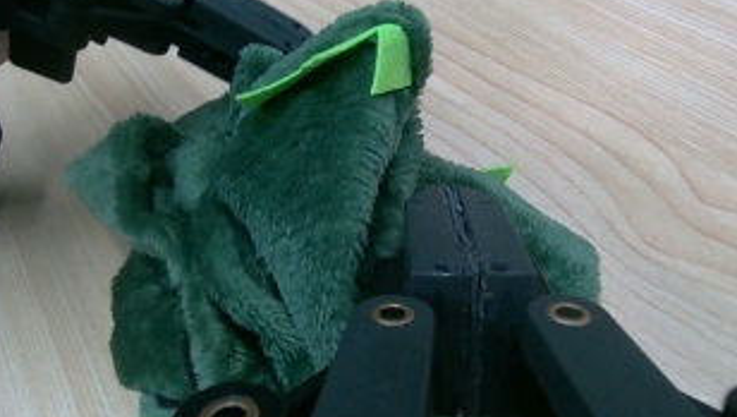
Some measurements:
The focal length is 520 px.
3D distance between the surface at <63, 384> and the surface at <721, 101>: 25.8 centimeters
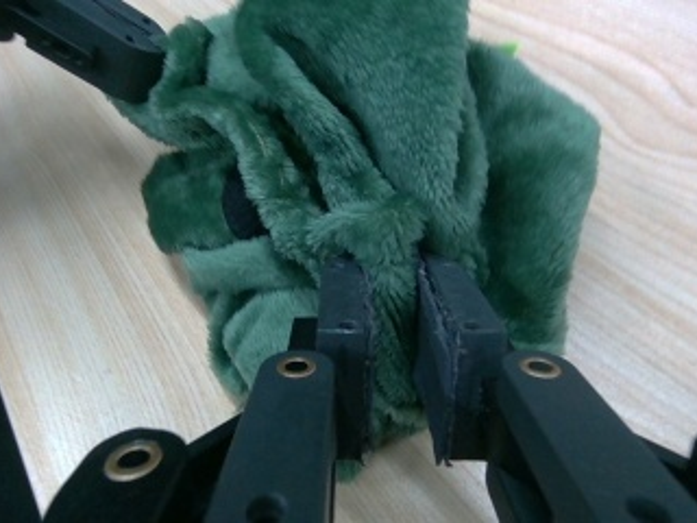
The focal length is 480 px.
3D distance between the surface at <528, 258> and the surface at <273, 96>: 6.5 centimeters
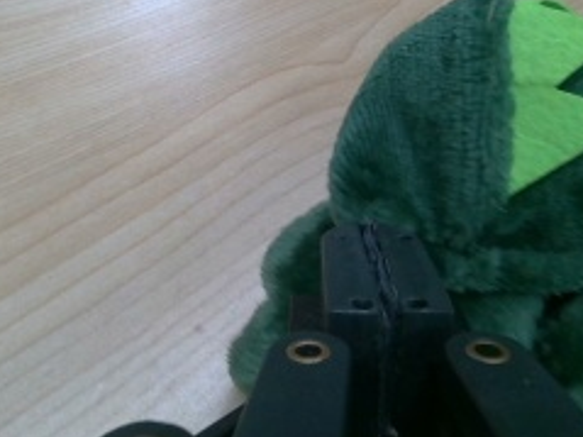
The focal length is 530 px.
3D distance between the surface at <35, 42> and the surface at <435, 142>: 18.6 centimeters
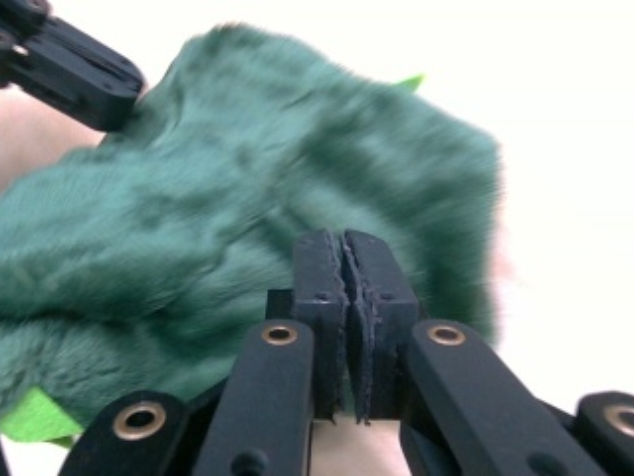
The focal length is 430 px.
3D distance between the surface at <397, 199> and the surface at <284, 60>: 7.4 centimeters
